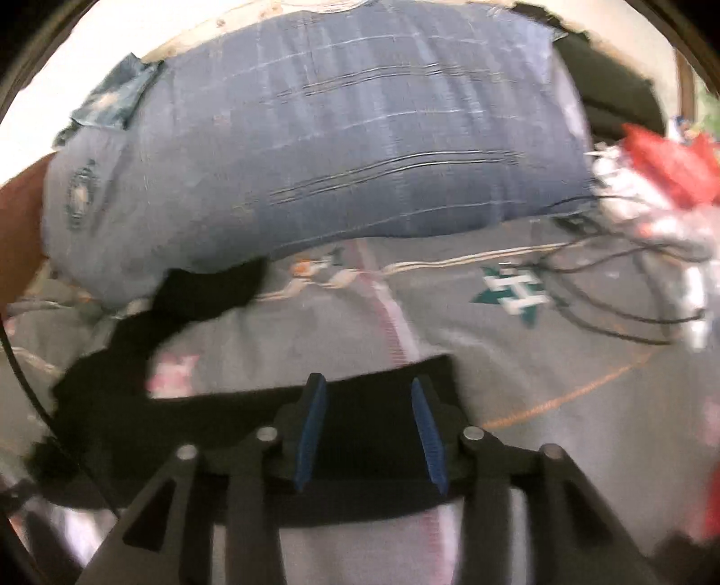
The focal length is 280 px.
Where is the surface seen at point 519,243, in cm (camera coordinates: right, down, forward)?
(21.7, -9.4, 34.2)

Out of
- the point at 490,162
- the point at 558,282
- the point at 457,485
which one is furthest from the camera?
the point at 490,162

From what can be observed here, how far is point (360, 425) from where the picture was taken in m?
0.188

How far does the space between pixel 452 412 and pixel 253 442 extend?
0.069 m

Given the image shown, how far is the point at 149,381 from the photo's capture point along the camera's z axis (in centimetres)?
24.9

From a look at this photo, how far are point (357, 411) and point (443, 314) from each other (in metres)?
0.123

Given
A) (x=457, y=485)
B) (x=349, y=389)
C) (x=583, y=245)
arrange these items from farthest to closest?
(x=583, y=245)
(x=349, y=389)
(x=457, y=485)

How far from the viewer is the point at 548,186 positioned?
0.387m

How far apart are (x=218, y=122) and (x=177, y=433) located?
0.430m

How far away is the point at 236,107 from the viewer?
31.1 cm

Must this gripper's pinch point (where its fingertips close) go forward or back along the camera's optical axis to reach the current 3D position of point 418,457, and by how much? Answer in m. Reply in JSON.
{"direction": "forward", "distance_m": 0.034}

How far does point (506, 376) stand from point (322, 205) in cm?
33.5

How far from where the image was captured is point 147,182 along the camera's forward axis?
1.100 ft

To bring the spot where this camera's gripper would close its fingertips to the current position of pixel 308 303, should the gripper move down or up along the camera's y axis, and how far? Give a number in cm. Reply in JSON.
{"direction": "up", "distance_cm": 4.3}

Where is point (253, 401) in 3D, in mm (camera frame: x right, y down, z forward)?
(-95, 77, 211)

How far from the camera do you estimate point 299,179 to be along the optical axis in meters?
0.369

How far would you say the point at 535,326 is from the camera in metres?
0.226

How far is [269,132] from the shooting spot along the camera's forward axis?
0.335 meters

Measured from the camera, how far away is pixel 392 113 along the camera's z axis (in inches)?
13.12

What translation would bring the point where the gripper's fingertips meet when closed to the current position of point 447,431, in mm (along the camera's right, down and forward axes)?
(26, 4, -46)

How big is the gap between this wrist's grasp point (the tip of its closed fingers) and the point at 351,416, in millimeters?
78

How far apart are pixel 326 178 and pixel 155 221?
31.2 centimetres

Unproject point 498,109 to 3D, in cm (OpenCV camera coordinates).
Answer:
(21.6, -32.8, 32.7)

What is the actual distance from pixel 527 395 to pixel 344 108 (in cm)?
42.1

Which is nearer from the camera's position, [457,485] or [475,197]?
[457,485]

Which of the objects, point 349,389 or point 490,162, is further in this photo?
point 490,162

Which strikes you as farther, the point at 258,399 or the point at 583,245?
the point at 583,245
